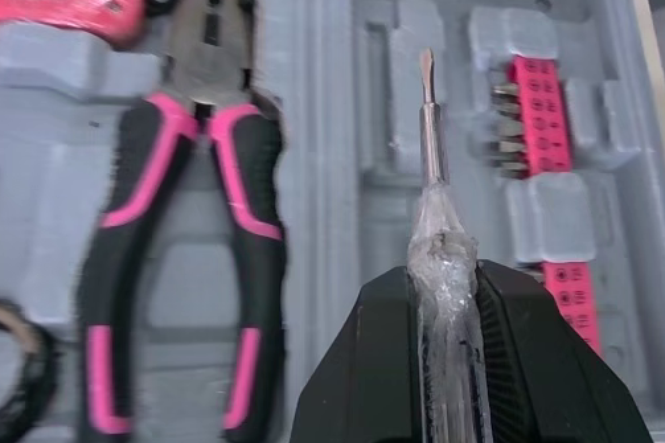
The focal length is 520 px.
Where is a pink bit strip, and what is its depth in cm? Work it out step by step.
Pixel: (177, 124)
Edge pixels: (134, 220), (177, 102)
Apparent span = √((177 − 134)² + (220 − 102)²) = 126 px
Real span ≈ 3.9 cm
Depth = focal length × real span / apparent span = 520 × 3.9 / 126 = 16.1 cm
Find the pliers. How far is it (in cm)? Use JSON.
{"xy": [201, 94], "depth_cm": 16.8}
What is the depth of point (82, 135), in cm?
16.5
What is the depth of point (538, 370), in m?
0.065
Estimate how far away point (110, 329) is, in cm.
14.2
